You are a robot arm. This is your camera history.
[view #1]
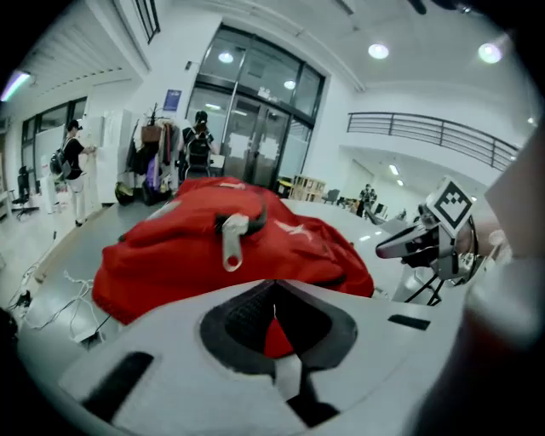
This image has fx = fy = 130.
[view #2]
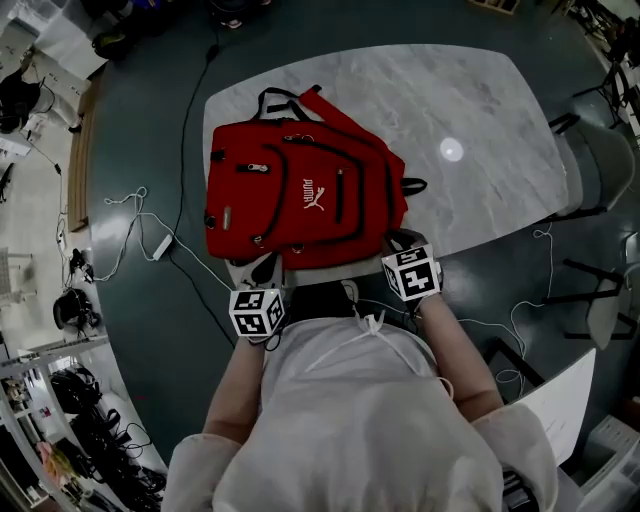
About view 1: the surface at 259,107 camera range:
2.6 metres.
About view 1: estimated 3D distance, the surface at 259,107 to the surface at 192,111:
1.6 metres.
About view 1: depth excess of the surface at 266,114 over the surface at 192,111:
0.8 metres.
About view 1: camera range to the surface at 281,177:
3.9 metres.
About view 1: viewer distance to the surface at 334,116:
3.3 metres.
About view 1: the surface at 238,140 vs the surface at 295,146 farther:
The surface at 295,146.
